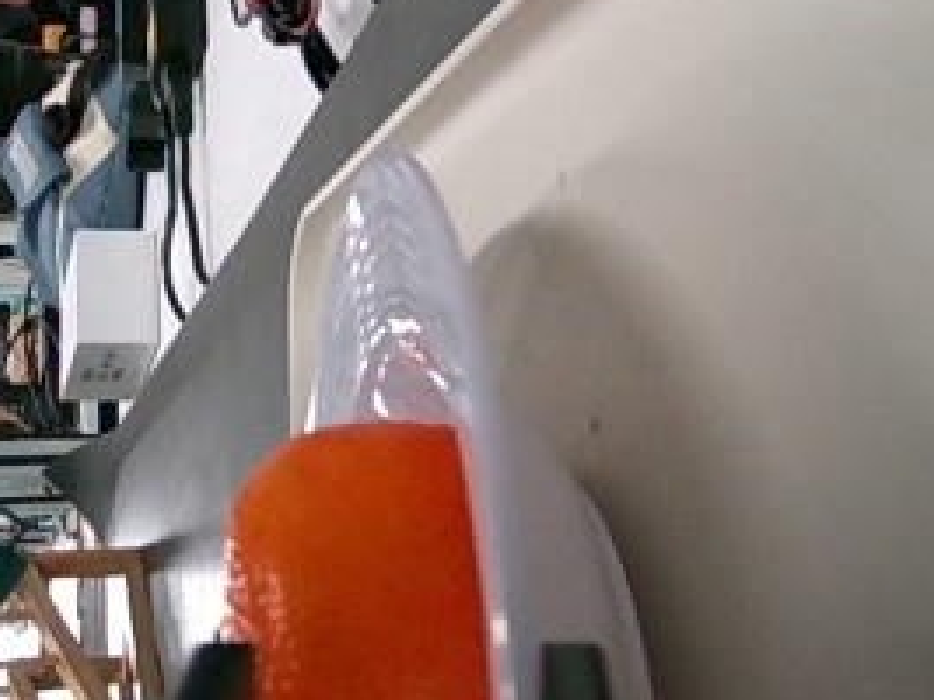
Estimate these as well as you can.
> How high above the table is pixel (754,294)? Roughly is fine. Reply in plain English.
It's 0.00 m up.
